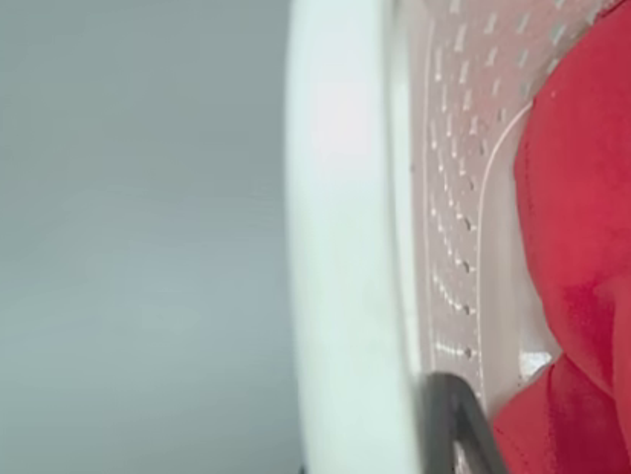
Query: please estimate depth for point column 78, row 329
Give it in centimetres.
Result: 33.8cm
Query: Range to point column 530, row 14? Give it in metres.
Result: 0.165m
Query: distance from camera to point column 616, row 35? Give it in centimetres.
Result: 16.8cm
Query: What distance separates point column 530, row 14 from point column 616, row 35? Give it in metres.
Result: 0.021m
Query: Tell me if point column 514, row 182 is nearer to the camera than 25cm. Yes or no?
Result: yes
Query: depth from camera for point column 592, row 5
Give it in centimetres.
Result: 17.6cm
